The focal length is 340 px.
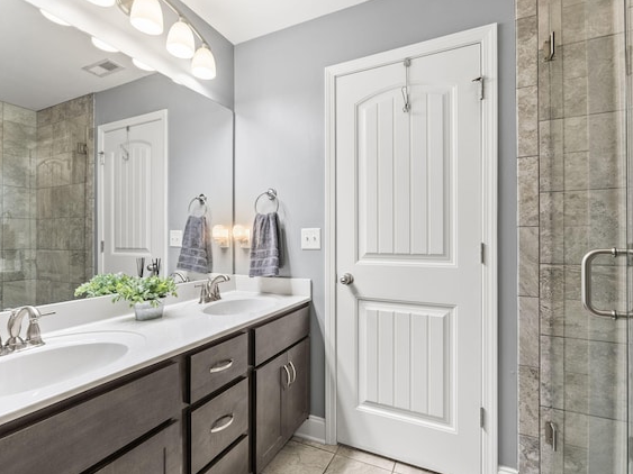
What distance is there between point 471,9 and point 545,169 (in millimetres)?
822

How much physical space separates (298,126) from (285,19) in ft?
2.06

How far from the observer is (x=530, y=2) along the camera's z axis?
148 centimetres

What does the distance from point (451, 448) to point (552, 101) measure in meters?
1.61

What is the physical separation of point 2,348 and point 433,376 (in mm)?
1717

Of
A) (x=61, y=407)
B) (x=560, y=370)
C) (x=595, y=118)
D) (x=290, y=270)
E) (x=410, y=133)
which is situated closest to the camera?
(x=61, y=407)

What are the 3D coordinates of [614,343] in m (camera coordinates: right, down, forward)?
(0.91, 0.33, 1.07)

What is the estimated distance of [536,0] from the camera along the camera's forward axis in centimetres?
148

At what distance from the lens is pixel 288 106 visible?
2011mm

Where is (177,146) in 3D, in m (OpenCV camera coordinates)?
(-0.78, -0.50, 1.84)

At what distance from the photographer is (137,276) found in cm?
160

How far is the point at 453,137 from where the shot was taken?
5.32 ft

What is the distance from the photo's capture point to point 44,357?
1030mm

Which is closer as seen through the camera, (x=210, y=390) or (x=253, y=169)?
(x=210, y=390)

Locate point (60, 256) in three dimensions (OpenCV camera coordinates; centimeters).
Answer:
(-101, 8, 129)

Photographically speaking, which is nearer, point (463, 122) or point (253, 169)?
point (463, 122)

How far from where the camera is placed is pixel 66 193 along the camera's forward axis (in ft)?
4.26

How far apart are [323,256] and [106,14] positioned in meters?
1.53

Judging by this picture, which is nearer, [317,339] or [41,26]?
[41,26]

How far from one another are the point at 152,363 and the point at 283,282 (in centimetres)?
106

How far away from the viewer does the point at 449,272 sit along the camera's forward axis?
5.36 feet

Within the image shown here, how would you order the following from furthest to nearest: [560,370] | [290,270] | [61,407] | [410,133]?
[290,270] → [410,133] → [560,370] → [61,407]

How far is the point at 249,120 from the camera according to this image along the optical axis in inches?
84.2
